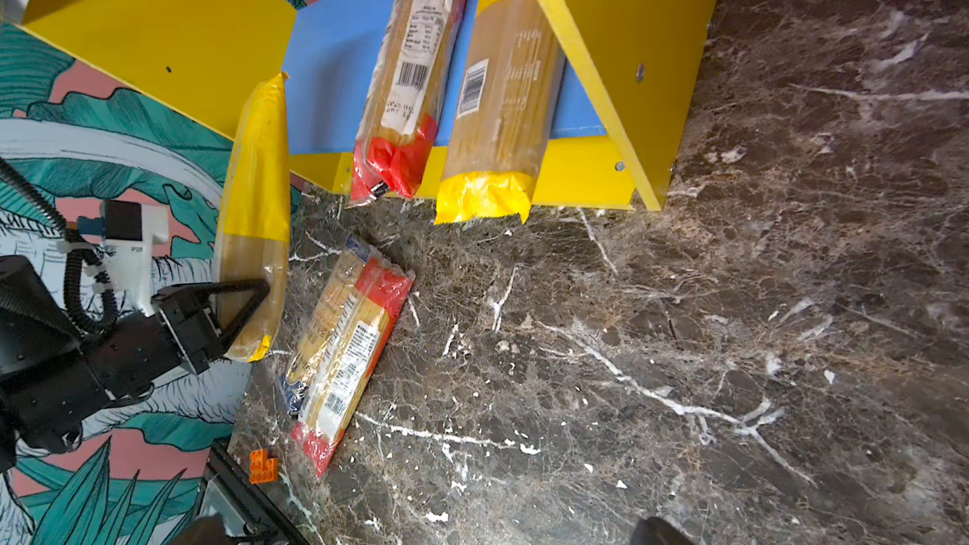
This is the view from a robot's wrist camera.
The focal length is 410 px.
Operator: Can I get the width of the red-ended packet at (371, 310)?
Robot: 7.0 centimeters
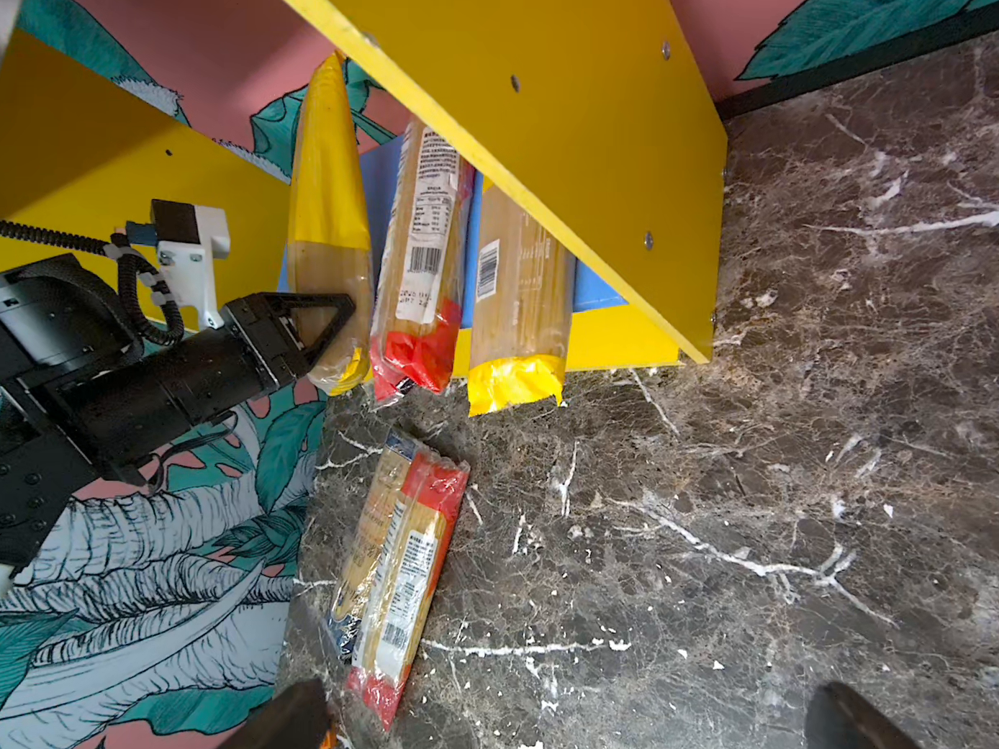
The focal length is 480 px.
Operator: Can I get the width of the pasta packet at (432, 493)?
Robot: 7.1 centimeters
